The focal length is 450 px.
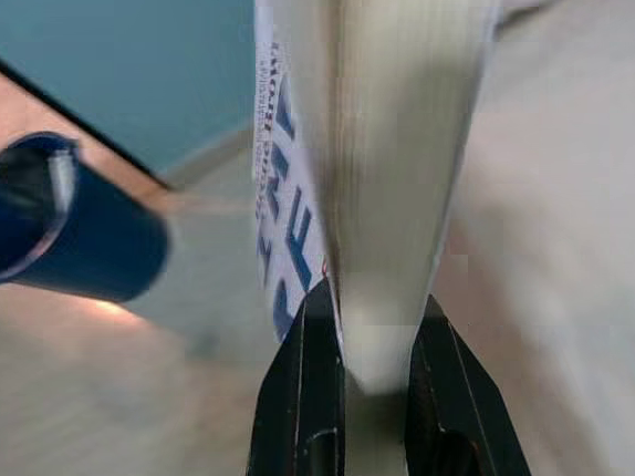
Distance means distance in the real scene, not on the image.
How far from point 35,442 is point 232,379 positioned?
0.43m

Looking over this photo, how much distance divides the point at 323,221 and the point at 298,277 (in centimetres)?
7.4

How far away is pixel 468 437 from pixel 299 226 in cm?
8.8

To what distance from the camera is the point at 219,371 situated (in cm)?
88.3

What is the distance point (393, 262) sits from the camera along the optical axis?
0.204ft

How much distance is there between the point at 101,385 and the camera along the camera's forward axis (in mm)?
939

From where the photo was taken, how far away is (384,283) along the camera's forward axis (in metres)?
0.06

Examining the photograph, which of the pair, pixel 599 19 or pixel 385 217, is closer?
pixel 385 217

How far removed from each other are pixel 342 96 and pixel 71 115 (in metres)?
0.92

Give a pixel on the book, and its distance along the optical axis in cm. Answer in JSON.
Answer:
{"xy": [381, 137], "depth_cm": 5.7}

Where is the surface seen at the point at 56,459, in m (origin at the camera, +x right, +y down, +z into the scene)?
(-0.510, 0.434, 0.891)

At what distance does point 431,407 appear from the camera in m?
0.07

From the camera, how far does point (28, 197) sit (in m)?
0.91

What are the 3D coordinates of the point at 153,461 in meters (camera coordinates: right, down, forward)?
(-0.307, 0.417, 0.848)

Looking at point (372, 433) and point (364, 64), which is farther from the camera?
point (372, 433)

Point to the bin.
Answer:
[50, 226]

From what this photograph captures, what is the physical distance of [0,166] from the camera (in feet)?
2.79

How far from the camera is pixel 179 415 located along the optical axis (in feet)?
2.85

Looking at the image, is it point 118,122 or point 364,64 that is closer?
point 364,64
